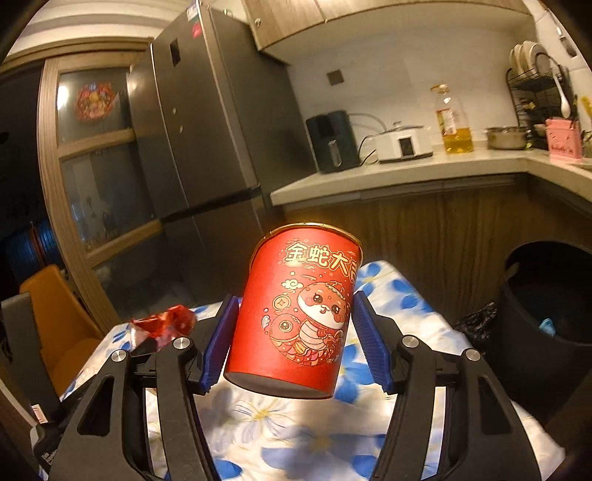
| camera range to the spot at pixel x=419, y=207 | 68.3 centimetres. |
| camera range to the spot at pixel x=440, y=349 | 22.2 centimetres. |
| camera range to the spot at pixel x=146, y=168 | 102.0 centimetres. |
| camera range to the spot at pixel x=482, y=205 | 57.0 centimetres. |
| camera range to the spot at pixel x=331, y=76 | 106.4 centimetres. |
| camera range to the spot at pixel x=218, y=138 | 74.8 centimetres. |
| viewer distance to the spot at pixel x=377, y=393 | 19.8 centimetres. |
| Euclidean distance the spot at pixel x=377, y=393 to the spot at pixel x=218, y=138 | 85.8 centimetres. |
